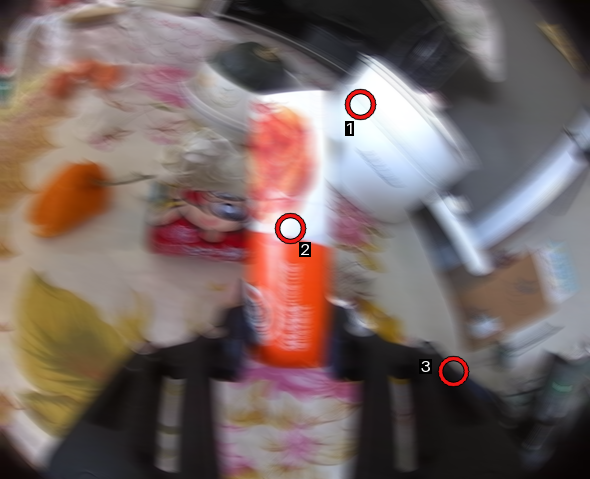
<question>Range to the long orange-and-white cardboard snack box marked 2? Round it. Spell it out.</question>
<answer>three inches</answer>
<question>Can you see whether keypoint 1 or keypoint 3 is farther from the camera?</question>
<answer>keypoint 1</answer>
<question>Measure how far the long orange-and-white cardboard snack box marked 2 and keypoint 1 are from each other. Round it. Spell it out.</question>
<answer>nine inches</answer>
